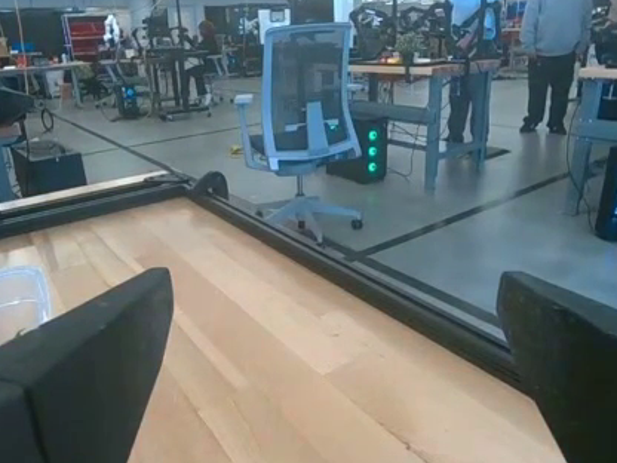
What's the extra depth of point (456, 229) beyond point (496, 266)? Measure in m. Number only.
0.50
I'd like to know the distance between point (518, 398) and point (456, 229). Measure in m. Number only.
2.77
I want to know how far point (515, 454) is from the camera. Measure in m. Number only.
0.30
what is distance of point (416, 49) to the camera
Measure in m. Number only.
3.60
